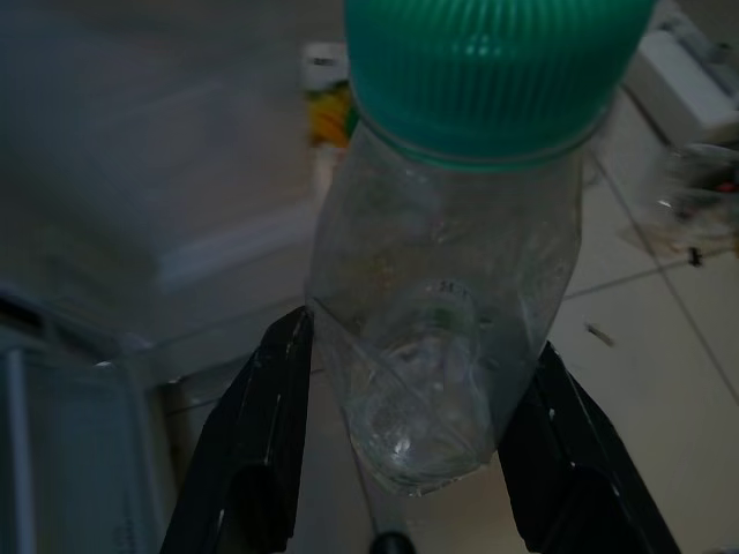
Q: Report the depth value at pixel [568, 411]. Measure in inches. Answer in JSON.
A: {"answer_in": 2.9}
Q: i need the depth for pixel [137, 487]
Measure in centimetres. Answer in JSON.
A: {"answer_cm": 51.4}
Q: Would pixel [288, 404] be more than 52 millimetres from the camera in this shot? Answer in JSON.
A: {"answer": true}
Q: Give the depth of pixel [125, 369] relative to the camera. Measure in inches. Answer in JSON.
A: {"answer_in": 21.3}
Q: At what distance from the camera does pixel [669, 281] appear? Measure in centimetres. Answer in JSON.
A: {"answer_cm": 74.7}
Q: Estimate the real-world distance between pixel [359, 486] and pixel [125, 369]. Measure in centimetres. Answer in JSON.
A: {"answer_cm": 32.5}
